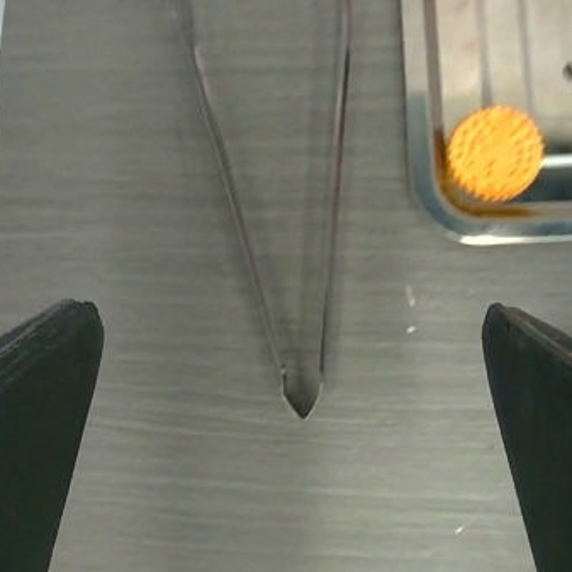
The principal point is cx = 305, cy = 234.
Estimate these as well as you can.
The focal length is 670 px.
> Using a camera-centered coordinate system with x forward, y right, z down, where is the cookies, in metres?
[0.343, 0.097, -0.041]
